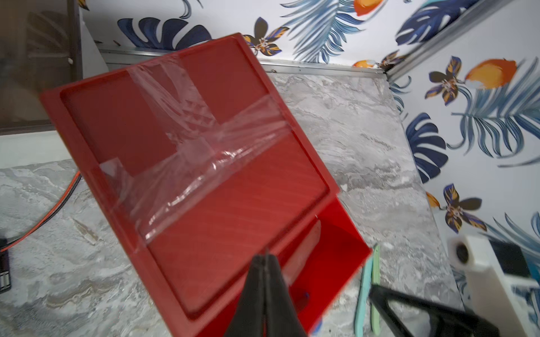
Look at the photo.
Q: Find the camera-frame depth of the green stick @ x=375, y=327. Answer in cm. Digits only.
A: 41.4
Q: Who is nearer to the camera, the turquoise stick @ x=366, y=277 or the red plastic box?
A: red plastic box
